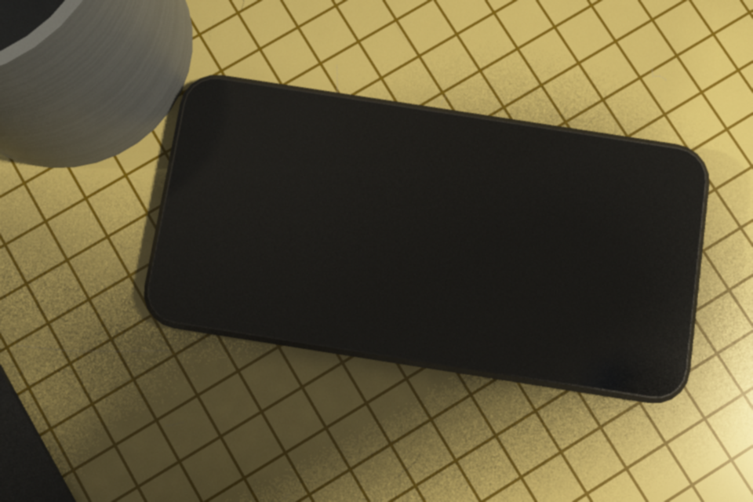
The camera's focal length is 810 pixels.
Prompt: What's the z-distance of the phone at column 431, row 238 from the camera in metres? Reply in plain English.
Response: The range from the camera to the phone at column 431, row 238 is 0.235 m.

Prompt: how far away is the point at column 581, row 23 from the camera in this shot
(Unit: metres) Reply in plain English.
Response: Seen from the camera, the point at column 581, row 23 lies at a depth of 0.253 m.

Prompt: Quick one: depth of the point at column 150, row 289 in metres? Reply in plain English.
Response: The z-distance from the camera to the point at column 150, row 289 is 0.233 m.

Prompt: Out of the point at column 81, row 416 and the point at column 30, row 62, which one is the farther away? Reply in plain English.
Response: In terms of distance to the camera, between the point at column 81, row 416 and the point at column 30, row 62 the larger belongs to the point at column 81, row 416.

